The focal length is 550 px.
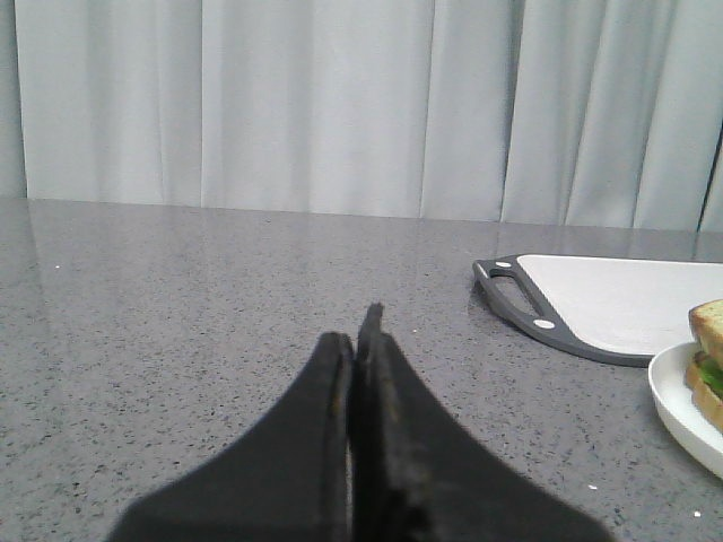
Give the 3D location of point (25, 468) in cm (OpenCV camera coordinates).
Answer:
(-15.6, 10.3, 25.9)

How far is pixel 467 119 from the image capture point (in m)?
0.75

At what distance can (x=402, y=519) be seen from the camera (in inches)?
2.54

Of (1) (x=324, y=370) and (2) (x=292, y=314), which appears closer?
(1) (x=324, y=370)

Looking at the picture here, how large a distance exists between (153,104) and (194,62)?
0.08 m

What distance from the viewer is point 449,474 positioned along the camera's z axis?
67mm

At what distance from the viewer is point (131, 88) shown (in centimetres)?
75.0

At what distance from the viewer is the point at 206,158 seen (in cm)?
77.9

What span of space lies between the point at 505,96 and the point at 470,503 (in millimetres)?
746

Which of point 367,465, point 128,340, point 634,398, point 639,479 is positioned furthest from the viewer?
point 128,340

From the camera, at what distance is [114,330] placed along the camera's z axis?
1.321ft

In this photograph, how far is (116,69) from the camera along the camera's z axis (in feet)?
2.43

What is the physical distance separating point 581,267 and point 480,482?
55.8 centimetres

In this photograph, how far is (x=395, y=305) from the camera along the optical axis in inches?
18.55

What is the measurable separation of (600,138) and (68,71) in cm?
72.0

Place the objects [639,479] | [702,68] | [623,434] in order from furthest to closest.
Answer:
1. [702,68]
2. [623,434]
3. [639,479]

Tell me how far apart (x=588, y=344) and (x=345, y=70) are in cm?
49.1

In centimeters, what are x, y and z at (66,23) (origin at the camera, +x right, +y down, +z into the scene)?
(-38.4, -28.9, 72.4)

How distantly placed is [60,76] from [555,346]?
0.70 meters

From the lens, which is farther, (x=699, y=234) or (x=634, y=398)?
(x=699, y=234)

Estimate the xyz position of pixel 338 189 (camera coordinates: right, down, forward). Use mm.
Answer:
(-34, -81, 787)

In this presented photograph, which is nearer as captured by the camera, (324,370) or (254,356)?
(324,370)

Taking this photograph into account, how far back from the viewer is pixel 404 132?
2.489 ft
